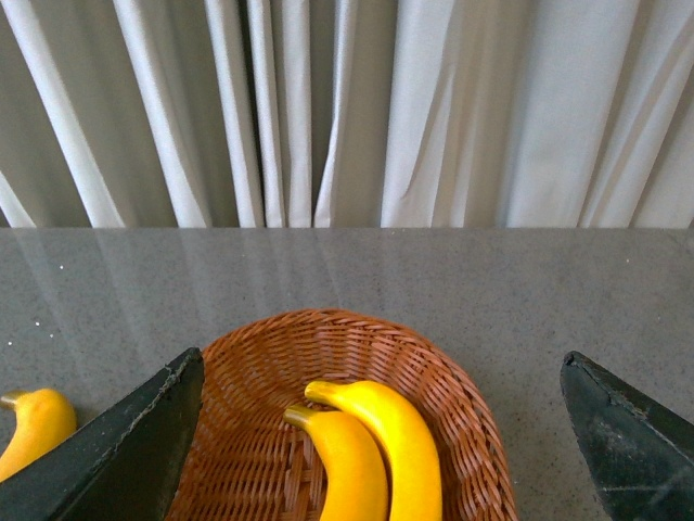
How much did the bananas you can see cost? I can't tell from the photo what the bananas cost.
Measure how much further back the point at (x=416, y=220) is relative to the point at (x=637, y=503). ~570 millimeters
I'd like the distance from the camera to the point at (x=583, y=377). ~91 millimeters
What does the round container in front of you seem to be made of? Woven wicker
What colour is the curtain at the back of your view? The curtain is off-white.
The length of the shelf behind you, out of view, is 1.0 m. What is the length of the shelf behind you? The shelf behind me is 1.0 m long.
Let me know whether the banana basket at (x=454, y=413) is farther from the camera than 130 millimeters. yes
